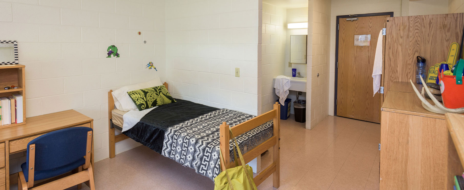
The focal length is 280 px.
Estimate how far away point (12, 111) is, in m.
2.443
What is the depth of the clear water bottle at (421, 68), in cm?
248.6
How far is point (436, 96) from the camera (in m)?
1.818
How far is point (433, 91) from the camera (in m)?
1.854
